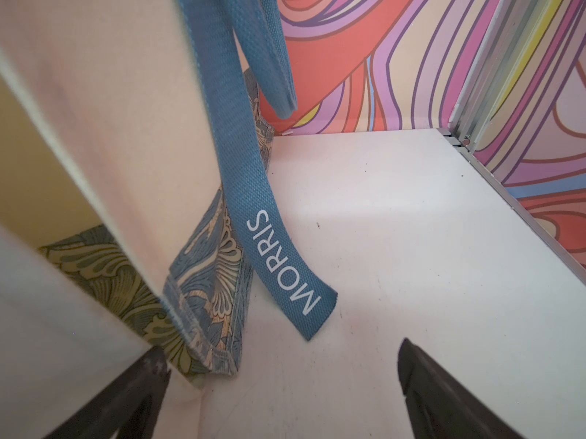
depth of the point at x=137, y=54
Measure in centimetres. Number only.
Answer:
7.6
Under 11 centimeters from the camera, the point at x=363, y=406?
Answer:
no
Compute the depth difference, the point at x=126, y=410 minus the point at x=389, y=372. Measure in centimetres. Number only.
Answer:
-9.4
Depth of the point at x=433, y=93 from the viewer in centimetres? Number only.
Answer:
39.8
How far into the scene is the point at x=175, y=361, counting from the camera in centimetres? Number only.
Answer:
14.7
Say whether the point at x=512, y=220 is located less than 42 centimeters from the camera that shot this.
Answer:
yes
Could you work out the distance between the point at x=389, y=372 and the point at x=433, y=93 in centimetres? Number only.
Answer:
40.0
